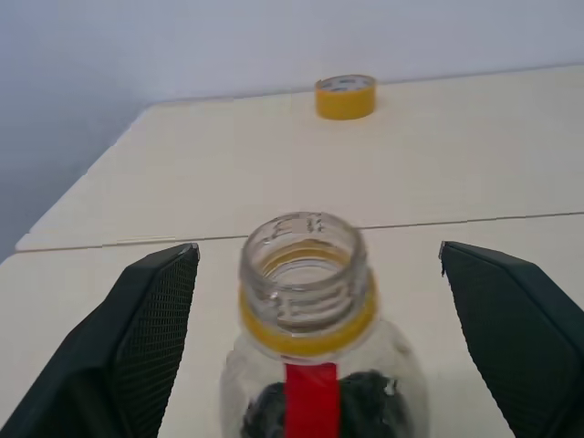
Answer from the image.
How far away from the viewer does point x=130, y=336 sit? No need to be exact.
0.06 metres.

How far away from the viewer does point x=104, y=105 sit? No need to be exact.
0.62 metres.

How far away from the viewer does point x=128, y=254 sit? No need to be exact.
0.33 metres.

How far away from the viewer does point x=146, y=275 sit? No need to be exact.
0.07 metres.

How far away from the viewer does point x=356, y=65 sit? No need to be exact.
0.58 metres.

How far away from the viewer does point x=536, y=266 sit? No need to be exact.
0.07 metres.

